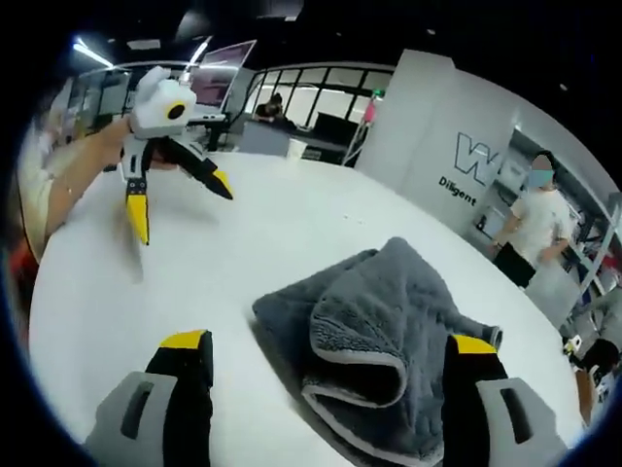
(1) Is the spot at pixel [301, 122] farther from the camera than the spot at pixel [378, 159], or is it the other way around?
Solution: the spot at pixel [301, 122]
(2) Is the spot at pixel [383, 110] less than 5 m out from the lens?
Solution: yes
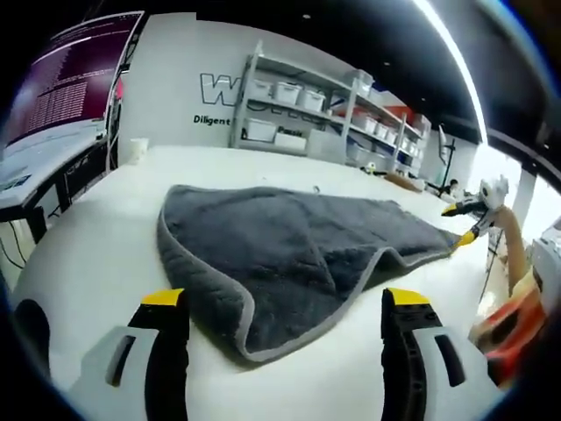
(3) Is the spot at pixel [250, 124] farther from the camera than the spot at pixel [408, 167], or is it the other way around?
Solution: the spot at pixel [408, 167]
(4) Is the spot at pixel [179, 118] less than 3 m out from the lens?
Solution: yes
